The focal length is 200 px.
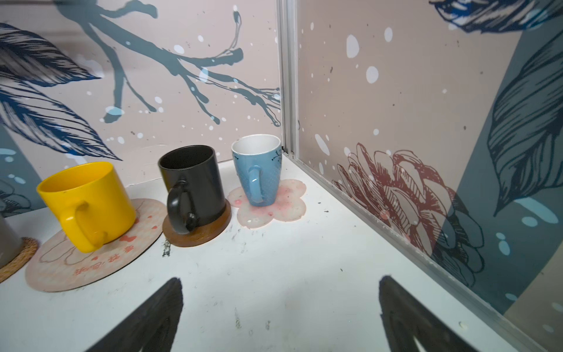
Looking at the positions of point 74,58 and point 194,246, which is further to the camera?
point 74,58

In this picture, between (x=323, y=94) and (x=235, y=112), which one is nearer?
(x=323, y=94)

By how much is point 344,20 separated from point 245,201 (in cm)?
33.7

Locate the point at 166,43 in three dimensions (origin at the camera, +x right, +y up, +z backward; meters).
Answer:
(-0.241, 0.256, -0.416)

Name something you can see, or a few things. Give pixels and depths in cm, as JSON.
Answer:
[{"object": "thin translucent-looking flower", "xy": [271, 210], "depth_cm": 34.7}]

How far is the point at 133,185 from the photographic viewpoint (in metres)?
0.46

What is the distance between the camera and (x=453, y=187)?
24.8 centimetres

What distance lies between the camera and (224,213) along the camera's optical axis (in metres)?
0.33

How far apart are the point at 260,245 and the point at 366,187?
23.2cm

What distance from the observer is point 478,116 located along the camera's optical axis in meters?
0.21

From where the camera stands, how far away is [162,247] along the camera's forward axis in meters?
0.29

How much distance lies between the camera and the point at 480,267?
24.8cm

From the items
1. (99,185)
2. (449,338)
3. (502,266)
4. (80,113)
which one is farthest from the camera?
(80,113)

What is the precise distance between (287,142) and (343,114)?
244mm

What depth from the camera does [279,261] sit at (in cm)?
26.4

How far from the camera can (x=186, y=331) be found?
0.20 metres

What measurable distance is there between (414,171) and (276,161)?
0.20 metres

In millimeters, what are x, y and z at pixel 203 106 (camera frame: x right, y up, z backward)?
(-192, 155, -494)
